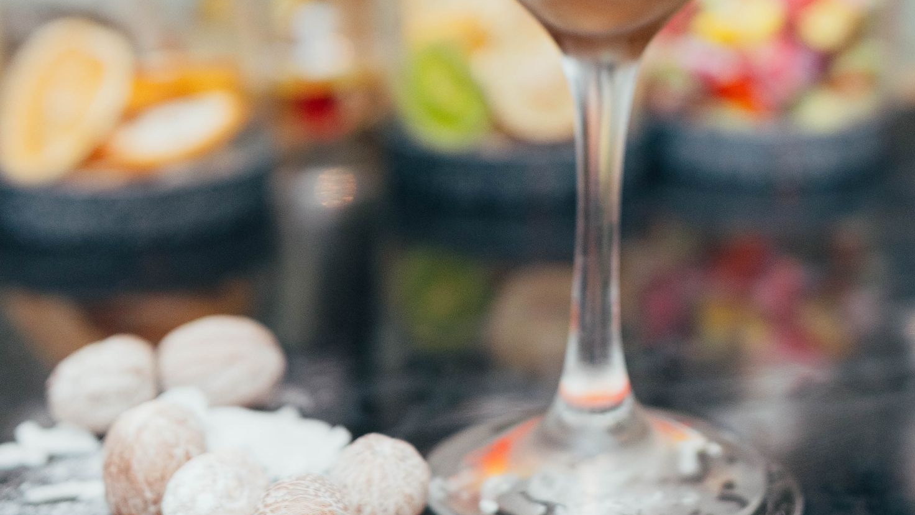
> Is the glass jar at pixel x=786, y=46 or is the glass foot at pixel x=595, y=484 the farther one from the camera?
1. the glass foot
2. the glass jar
2
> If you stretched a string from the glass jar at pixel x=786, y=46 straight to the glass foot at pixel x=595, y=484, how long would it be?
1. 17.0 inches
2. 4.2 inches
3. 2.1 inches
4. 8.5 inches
4
